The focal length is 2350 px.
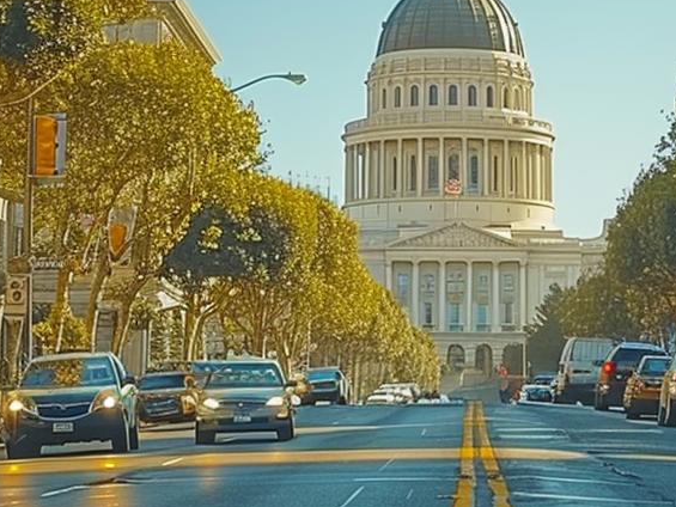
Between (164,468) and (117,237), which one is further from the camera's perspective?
(117,237)

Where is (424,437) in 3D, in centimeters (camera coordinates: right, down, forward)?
(139, 297, 3805)

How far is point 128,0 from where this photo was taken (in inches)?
1763

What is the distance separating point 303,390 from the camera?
7931 cm

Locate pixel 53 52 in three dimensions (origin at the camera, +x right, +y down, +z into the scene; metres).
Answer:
(-4.59, -3.25, 38.26)

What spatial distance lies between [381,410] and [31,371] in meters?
37.0

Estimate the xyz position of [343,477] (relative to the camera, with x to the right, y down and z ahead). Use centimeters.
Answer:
(6, 224, 2355)

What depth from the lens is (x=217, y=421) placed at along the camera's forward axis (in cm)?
3688

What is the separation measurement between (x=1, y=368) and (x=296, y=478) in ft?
109

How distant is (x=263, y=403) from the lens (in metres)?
37.1

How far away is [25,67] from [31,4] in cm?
144

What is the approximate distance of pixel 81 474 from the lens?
26.6 meters

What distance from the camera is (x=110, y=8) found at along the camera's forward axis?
44.6 m

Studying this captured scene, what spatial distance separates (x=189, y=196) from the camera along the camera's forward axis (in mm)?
58178

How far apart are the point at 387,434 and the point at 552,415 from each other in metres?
18.1

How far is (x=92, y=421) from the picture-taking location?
33.1 metres

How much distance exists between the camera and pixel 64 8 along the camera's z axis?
38.0 m

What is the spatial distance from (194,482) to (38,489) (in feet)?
4.99

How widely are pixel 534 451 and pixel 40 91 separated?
18056 millimetres
